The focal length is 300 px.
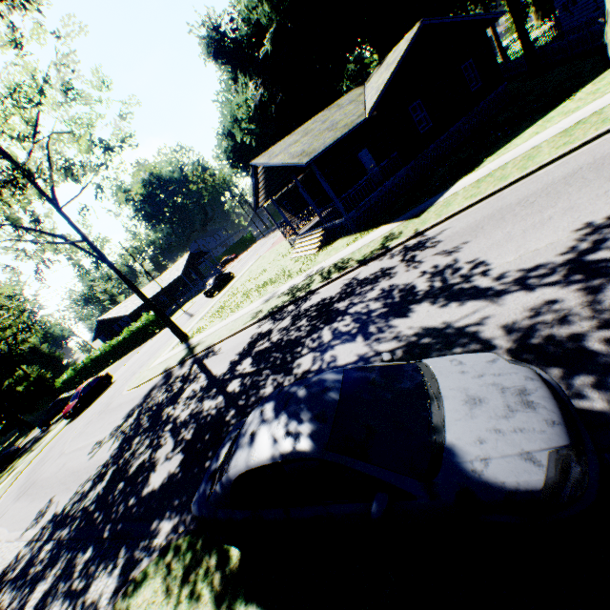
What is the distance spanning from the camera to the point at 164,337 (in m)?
33.1

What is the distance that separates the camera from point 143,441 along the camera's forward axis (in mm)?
11320

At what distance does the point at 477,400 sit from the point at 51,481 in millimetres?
19721

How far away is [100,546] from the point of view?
289 inches

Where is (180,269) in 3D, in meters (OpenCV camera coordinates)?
(-22.54, -6.48, 55.28)

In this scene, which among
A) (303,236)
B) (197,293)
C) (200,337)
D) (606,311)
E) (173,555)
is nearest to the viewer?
(606,311)

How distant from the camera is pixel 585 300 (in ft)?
14.8

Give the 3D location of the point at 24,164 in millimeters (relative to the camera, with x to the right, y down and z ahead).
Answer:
(-13905, -6964, 15109)

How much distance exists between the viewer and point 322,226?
19.1 m

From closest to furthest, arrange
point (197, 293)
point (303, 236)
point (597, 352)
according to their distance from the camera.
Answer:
point (597, 352) < point (303, 236) < point (197, 293)

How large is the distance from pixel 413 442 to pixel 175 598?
15.4 feet

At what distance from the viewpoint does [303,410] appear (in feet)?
12.4

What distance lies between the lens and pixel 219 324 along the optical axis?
19641mm

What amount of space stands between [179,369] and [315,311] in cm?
1005

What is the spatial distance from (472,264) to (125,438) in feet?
47.7

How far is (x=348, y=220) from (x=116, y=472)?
48.9ft

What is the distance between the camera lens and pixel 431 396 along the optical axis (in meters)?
3.44

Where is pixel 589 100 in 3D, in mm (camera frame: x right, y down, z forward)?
(10261, -7373, 11000)

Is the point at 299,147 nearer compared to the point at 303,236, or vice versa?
the point at 299,147

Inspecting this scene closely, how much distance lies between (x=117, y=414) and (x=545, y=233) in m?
21.0

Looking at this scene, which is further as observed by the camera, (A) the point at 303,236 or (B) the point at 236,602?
(A) the point at 303,236

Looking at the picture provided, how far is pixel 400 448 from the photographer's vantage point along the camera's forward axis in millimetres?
2984
